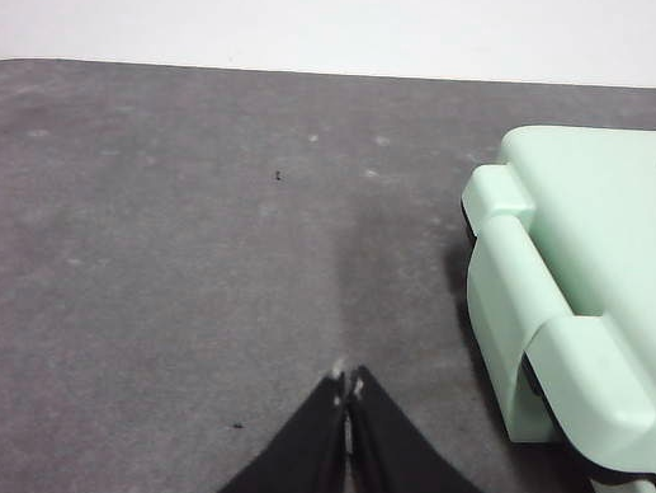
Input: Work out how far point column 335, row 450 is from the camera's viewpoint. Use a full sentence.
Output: From the lens, point column 335, row 450 is about 10 centimeters away.
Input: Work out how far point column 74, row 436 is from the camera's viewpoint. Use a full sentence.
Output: From the lens, point column 74, row 436 is about 25 centimeters away.
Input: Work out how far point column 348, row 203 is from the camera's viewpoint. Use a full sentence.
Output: From the lens, point column 348, row 203 is about 43 centimeters away.
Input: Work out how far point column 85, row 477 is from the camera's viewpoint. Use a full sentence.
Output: From the lens, point column 85, row 477 is about 23 centimeters away.
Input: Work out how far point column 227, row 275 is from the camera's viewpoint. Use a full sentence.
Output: From the lens, point column 227, row 275 is about 35 centimeters away.
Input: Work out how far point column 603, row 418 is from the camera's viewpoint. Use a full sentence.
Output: From the lens, point column 603, row 418 is about 17 centimeters away.
